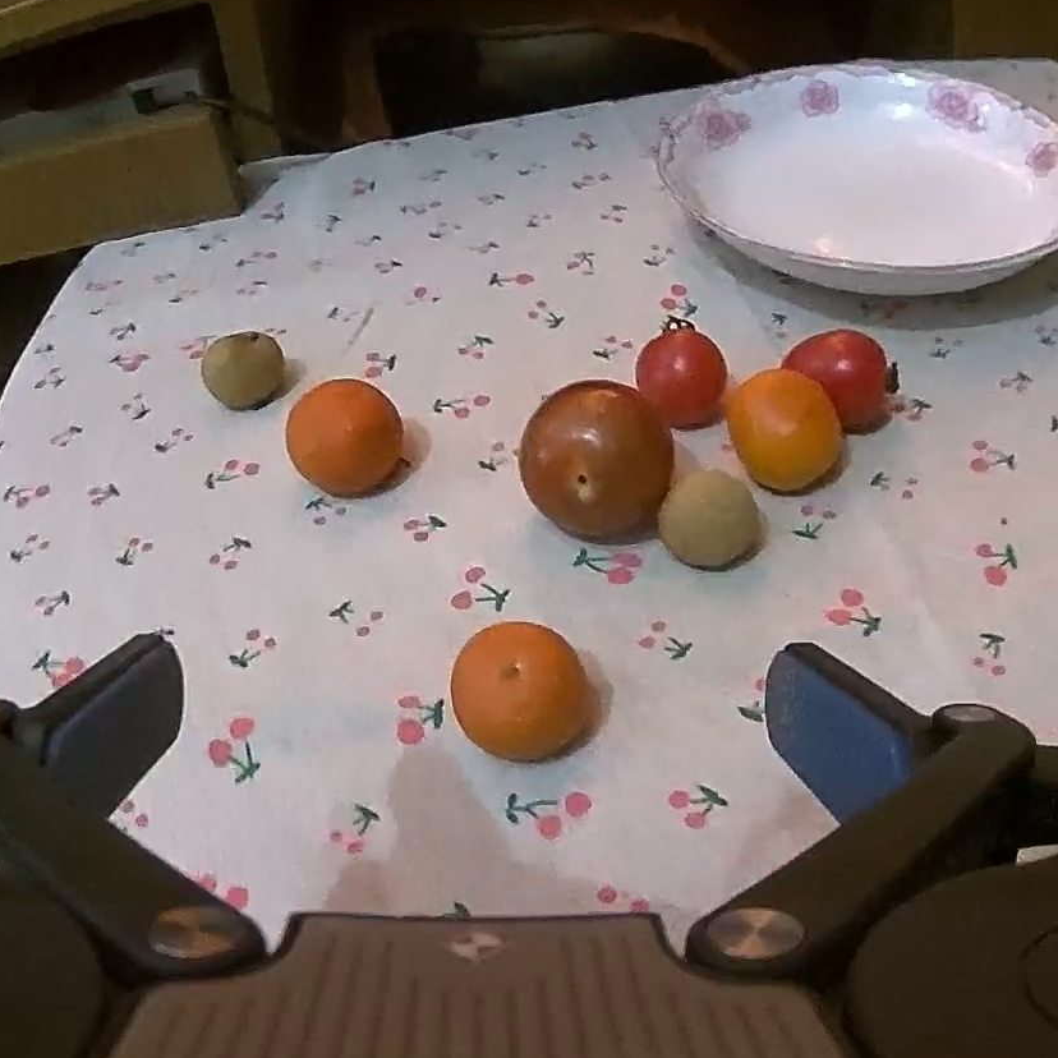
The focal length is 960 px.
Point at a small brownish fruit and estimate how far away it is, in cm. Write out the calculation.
Position in the image: (242, 369)
Edges: (206, 390), (282, 351)
Size in the image = sqrt((282 - 206)^2 + (390 - 351)^2) = 85 px
Real size: about 3.0 cm
Distance = focal length * real size / size in the image = 960 * 3.0 / 85 = 33.9 cm
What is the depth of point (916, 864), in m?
0.067
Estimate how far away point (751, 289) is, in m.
0.340
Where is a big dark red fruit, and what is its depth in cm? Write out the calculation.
Position in the image: (593, 459)
Edges: (596, 381), (596, 543)
Size in the image = 543 - 381 = 162 px
Real size: about 4.3 cm
Distance = focal length * real size / size in the image = 960 * 4.3 / 162 = 25.5 cm
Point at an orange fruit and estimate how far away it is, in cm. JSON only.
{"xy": [785, 427], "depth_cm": 25.0}
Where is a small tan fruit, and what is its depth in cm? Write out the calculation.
Position in the image: (708, 516)
Edges: (711, 468), (711, 570)
Size in the image = 570 - 468 = 102 px
Real size: about 2.7 cm
Distance = focal length * real size / size in the image = 960 * 2.7 / 102 = 25.4 cm
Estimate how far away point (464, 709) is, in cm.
20.4
